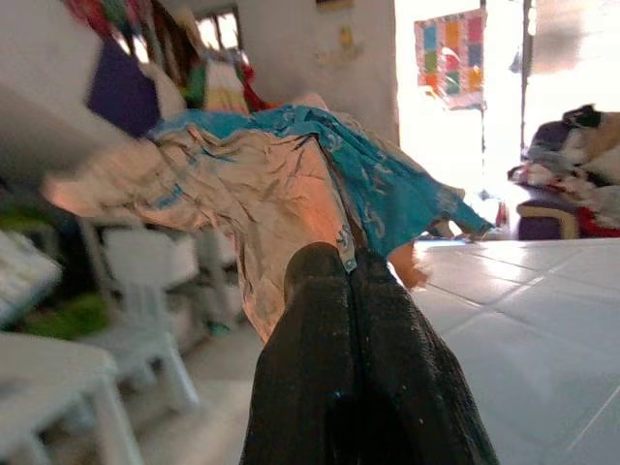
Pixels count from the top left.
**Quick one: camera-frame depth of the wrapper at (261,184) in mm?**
Around 135 mm.

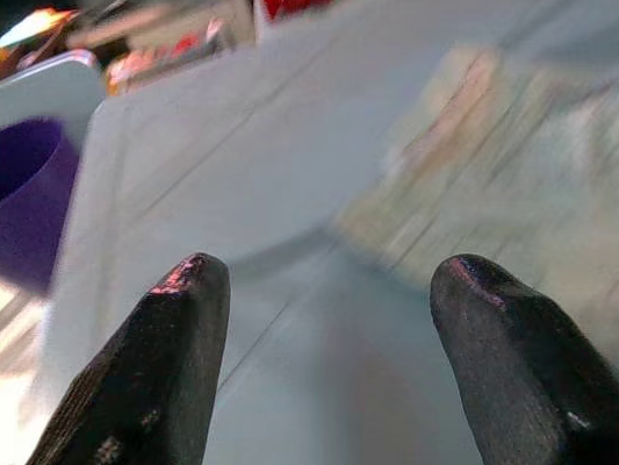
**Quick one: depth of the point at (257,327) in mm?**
Around 168 mm.

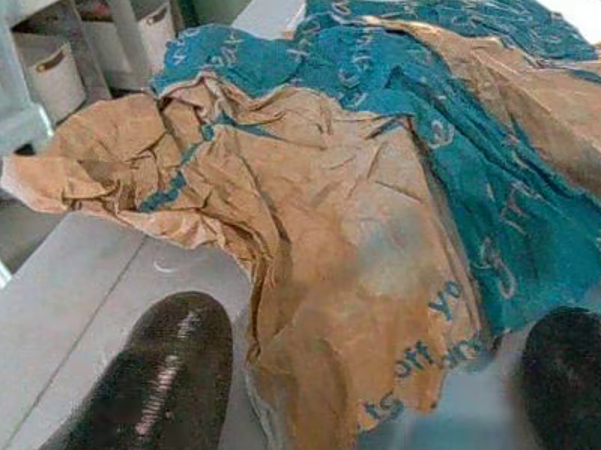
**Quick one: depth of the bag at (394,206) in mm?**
Around 111 mm.

